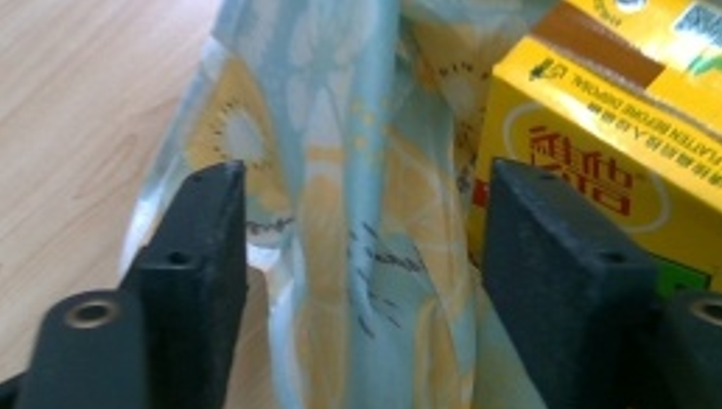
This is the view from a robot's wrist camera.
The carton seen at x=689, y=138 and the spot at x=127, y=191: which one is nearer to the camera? the carton seen at x=689, y=138
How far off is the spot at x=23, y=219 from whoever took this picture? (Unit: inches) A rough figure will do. around 9 inches
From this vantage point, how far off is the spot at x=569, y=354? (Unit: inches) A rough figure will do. around 3 inches
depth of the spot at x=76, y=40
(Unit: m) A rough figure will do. around 0.28 metres
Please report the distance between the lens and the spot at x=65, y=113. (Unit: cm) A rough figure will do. around 26 centimetres
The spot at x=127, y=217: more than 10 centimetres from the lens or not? yes
